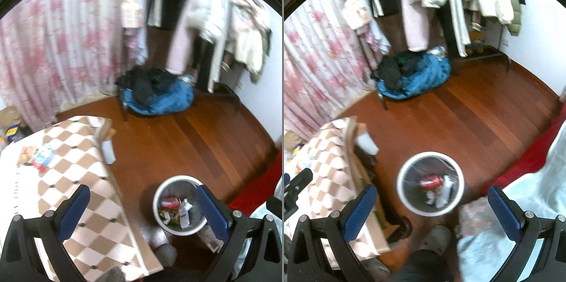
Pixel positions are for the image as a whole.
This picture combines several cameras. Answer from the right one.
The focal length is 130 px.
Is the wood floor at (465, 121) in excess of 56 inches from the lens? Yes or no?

no

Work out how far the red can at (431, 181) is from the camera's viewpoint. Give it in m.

0.645 metres

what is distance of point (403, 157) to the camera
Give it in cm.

85.2 centimetres

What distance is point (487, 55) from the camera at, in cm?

105.7 centimetres

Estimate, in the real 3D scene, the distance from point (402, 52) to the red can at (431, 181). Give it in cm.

99.7 centimetres

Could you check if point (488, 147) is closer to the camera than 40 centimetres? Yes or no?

no

